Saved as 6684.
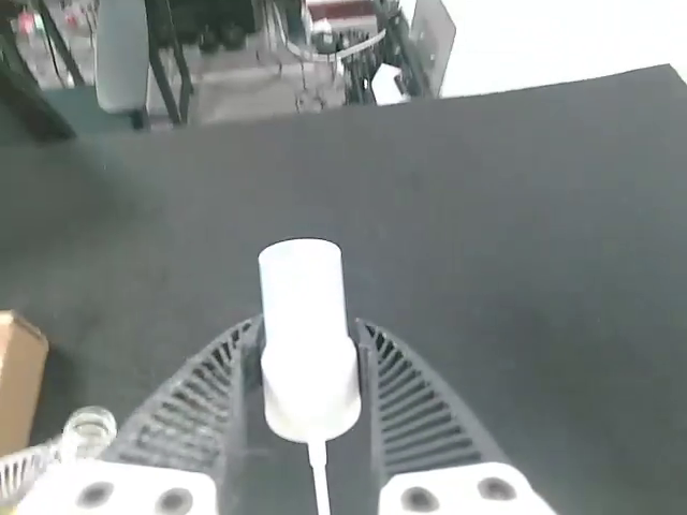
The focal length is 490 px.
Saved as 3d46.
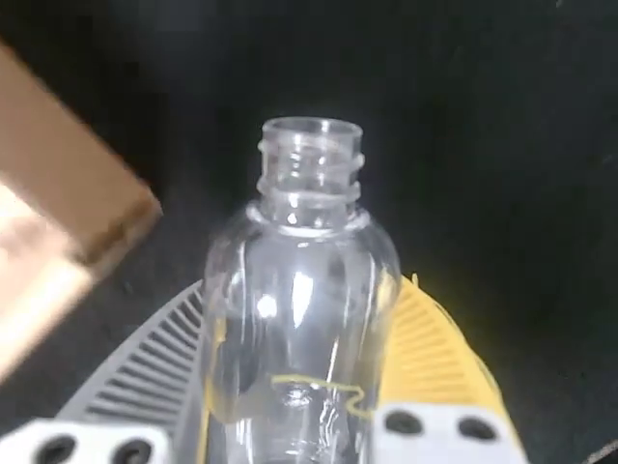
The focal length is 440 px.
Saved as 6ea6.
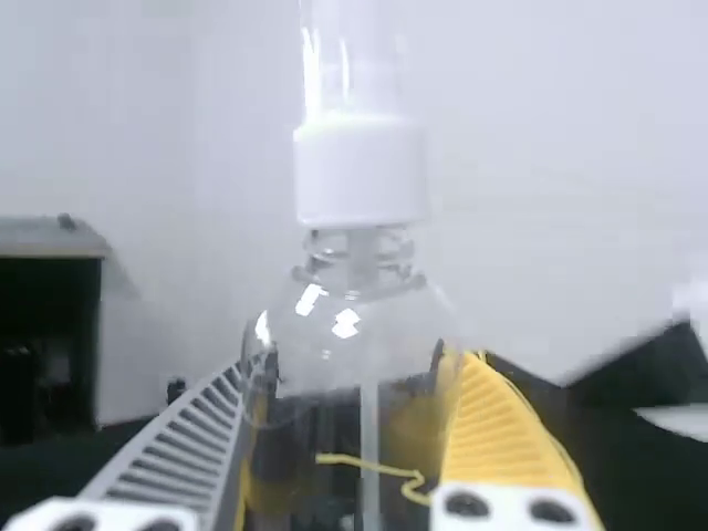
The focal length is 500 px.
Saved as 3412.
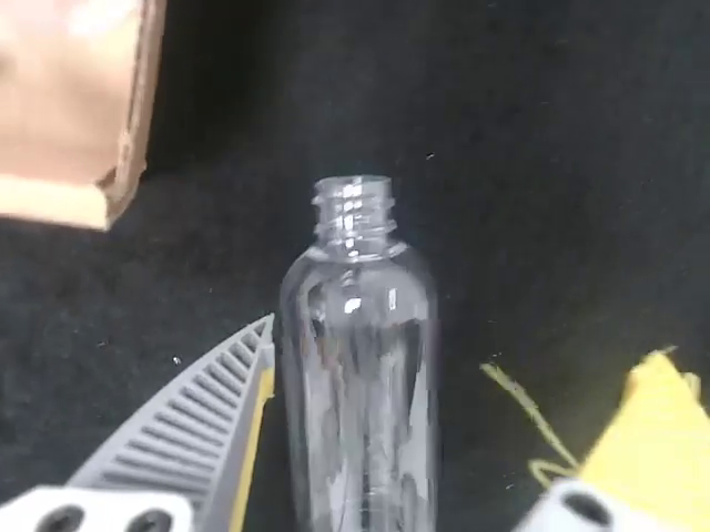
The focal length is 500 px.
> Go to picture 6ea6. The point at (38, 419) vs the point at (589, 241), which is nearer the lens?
the point at (589, 241)
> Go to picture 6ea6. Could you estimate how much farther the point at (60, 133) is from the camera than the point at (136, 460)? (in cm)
approx. 155.2 cm
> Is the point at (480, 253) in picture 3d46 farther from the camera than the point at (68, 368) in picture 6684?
no
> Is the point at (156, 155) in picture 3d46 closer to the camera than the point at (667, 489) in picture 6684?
yes
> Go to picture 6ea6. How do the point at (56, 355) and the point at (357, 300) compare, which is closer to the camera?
the point at (357, 300)
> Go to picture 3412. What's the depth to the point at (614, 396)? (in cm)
approx. 19.4 cm
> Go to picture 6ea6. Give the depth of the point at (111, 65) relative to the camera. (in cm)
approx. 163.9 cm
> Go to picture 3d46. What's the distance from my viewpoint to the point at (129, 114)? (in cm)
approx. 14.6 cm
